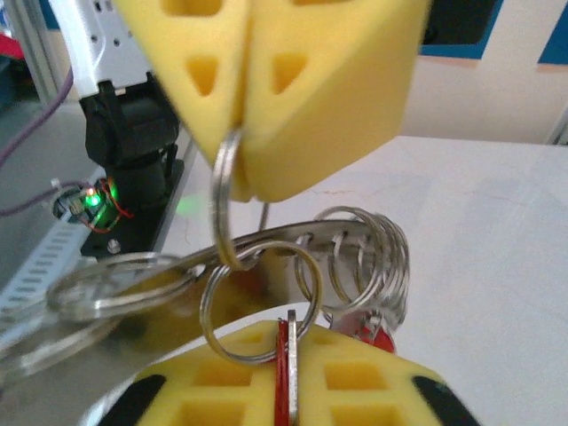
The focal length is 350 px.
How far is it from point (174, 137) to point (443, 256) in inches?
12.85

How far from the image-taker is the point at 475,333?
316 mm

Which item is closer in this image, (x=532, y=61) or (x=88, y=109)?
(x=88, y=109)

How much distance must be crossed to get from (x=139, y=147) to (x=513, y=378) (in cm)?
39.1

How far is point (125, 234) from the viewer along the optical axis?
0.38 m

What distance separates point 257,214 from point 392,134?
36.7cm

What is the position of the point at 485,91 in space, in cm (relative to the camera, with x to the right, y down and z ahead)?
(39.3, -23.5, 66.9)

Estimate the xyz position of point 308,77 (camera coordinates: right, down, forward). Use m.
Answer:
(0.004, -0.018, 0.047)

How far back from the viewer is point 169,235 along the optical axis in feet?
1.28

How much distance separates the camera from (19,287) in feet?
1.06

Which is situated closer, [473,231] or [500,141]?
[473,231]

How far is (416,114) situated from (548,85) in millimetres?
250

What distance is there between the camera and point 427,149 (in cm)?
60.6

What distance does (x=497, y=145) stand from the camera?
0.64 metres

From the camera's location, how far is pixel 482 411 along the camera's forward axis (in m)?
0.26

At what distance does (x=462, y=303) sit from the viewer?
0.34 meters

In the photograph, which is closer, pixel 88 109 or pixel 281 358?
pixel 281 358

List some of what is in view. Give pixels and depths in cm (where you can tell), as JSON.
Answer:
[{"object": "keyring", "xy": [342, 238]}, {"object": "red-headed key", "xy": [283, 377], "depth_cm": 6.3}]
